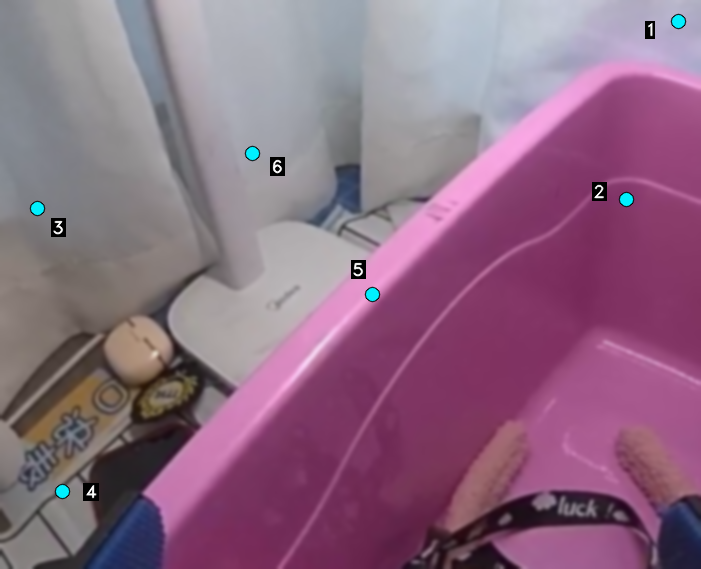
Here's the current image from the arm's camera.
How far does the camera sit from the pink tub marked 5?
18.9 cm
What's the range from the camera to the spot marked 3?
36.1 cm
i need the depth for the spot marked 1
25.1 cm
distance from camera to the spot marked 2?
31.5 cm
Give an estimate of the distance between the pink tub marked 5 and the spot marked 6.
24.9 cm
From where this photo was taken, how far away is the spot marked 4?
35.7 cm
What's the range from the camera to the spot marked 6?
41.0 cm
